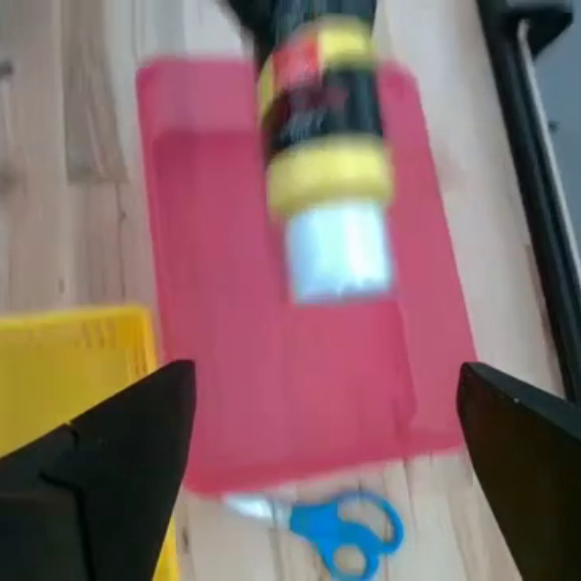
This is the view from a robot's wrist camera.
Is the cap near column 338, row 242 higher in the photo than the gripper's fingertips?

yes

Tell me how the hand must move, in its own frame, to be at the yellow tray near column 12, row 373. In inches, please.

6.7 left; 3.9 down; 7.0 forward

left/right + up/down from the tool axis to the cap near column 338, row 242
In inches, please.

0.1 right; 0.9 up

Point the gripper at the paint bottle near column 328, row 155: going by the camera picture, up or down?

up

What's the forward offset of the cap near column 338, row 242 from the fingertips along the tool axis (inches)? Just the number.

1.1

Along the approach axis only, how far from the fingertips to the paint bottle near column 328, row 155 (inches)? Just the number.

1.4

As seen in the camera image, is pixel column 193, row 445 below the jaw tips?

yes

